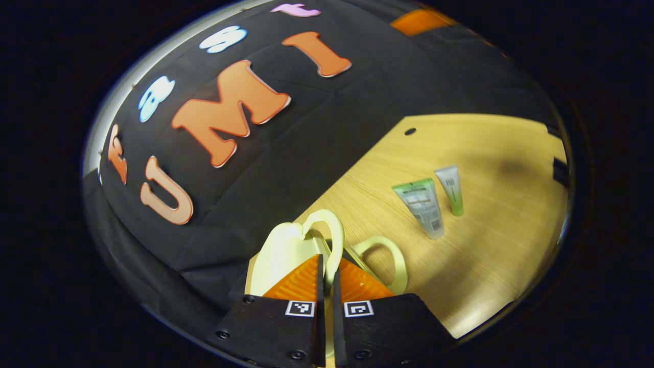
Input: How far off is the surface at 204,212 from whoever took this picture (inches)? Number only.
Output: 19.5
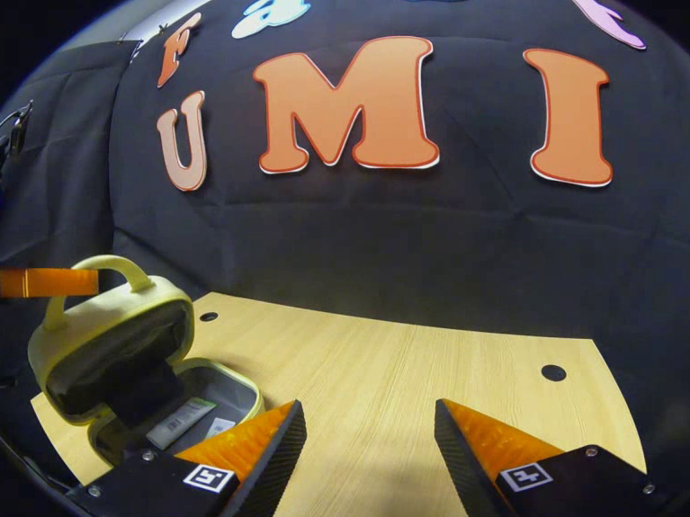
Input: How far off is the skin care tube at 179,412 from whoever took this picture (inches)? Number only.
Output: 14.6
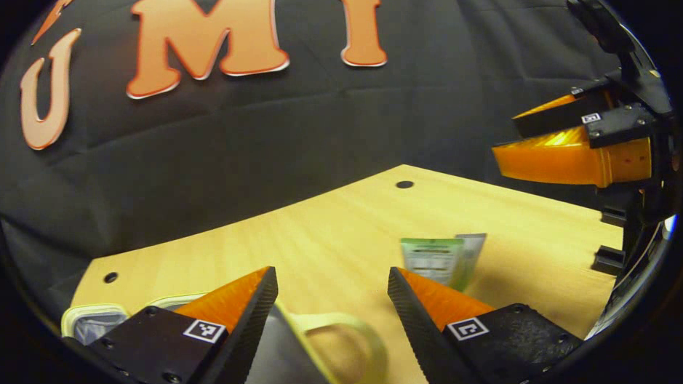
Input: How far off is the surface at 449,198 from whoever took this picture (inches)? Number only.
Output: 20.1
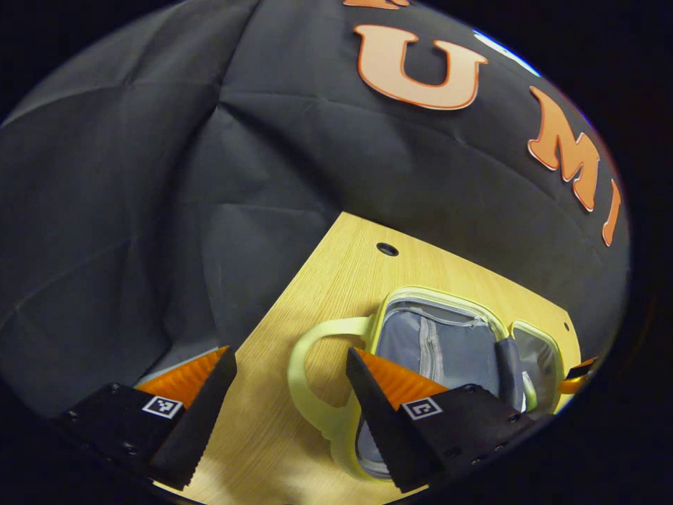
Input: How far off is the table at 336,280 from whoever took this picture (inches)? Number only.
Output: 14.6
